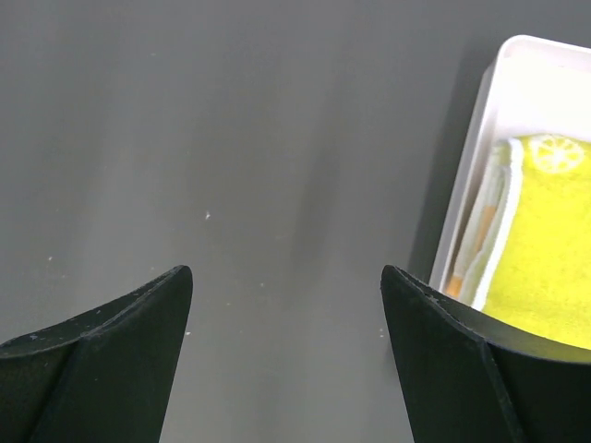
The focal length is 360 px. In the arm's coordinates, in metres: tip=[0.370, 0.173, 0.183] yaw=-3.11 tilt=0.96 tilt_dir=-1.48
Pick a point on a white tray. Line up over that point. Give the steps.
White tray: at (534, 91)
Where the gripper would land: (305, 264)
Offset right in the picture: about 0.176 m
Offset up in the picture: about 0.132 m
Picture right, in the arm's axes = (cos(yaw), sin(yaw)) = (cos(-3.11), sin(-3.11)) = (-1.000, -0.032)
Picture up, in the arm's axes = (-sin(yaw), cos(yaw)) = (0.032, -1.000)
Move = offset right * picture right + offset up * picture up = 0.176 * (-1.000, -0.032) + 0.132 * (0.032, -1.000) = (-0.172, -0.138) m
Target = tip + move = (0.370, 0.173) + (-0.172, -0.138) = (0.198, 0.035) m
Length of the move = sqrt((-0.172)^2 + (-0.138)^2) = 0.221 m
Lined up before the move (within 0.02 m)? 0.221 >= 0.02, so no
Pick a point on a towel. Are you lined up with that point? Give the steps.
Towel: at (522, 268)
Where the gripper would land: (305, 264)
Offset right in the picture: about 0.137 m
Offset up in the picture: about 0.000 m
Picture right, in the arm's axes = (cos(yaw), sin(yaw)) = (cos(-3.11), sin(-3.11)) = (-1.000, -0.032)
Picture up, in the arm's axes = (-sin(yaw), cos(yaw)) = (0.032, -1.000)
Move = offset right * picture right + offset up * picture up = 0.137 * (-1.000, -0.032) + 0.000 * (0.032, -1.000) = (-0.137, -0.004) m
Target = tip + move = (0.370, 0.173) + (-0.137, -0.004) = (0.233, 0.169) m
Length of the move = sqrt((-0.137)^2 + (-0.004)^2) = 0.137 m
Lined up (within 0.02 m)? 0.137 >= 0.02, so no
